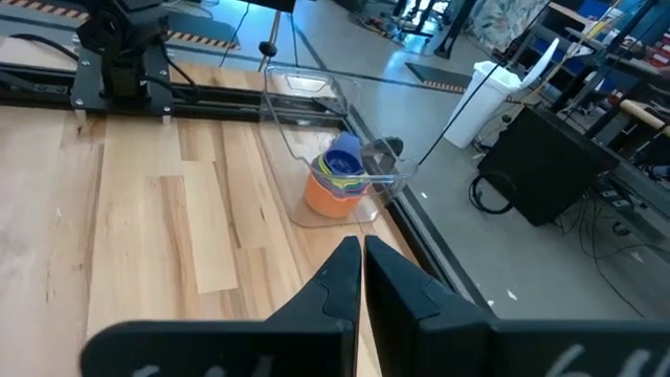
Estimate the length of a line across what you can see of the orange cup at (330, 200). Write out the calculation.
Actual size ≈ 7.1 cm
Edges: (305, 188), (352, 210)
Size in pixels = √((352 − 305)² + (210 − 188)²) = 52 px
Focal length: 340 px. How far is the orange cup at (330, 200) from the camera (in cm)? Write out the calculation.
Depth = focal length × actual size ÷ size in pixels = 340 × 7.1 ÷ 52 = 46.4 cm
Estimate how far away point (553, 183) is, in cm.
215.3
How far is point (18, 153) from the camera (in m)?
0.394
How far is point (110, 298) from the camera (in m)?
0.318
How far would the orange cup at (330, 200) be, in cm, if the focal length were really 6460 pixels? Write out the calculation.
Depth = focal length × actual size ÷ size in pixels = 6460 × 7.1 ÷ 52 = 882.0 cm
